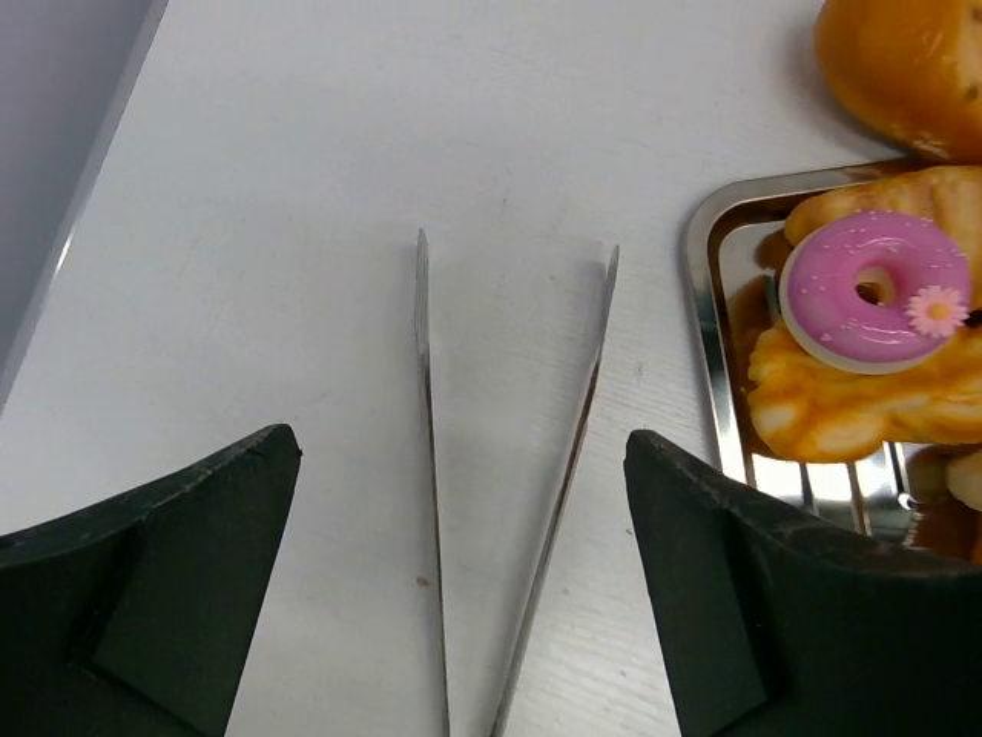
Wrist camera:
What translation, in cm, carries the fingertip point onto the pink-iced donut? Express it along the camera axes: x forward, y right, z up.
(9.2, 17.4, 6.6)
